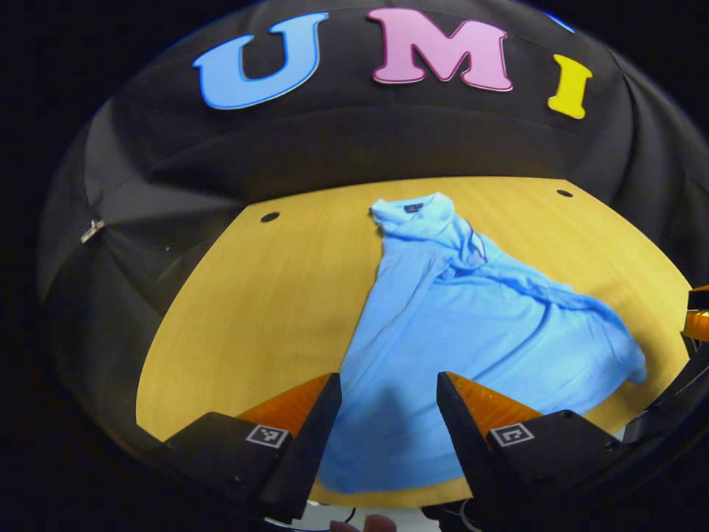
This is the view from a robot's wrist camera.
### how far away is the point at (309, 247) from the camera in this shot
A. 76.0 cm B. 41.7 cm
B.

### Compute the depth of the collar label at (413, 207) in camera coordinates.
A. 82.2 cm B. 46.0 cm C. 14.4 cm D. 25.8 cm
B.

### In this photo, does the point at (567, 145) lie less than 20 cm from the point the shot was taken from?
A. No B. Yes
A.

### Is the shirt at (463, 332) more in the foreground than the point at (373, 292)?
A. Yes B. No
A.

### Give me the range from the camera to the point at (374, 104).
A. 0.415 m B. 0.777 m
A.

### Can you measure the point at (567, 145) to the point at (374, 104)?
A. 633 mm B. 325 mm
A.

